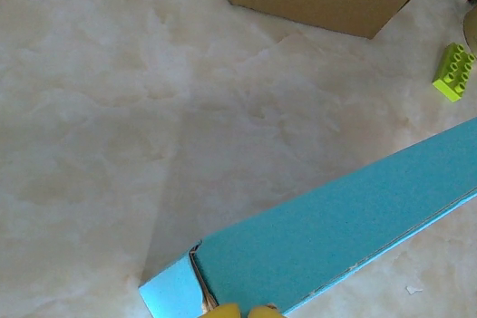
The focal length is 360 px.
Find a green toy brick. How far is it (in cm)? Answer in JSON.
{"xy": [453, 72], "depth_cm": 36.1}
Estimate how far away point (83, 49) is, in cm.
23.5
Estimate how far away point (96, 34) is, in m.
0.241
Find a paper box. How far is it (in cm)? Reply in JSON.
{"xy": [355, 222], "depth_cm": 12.1}
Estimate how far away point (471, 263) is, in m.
0.317
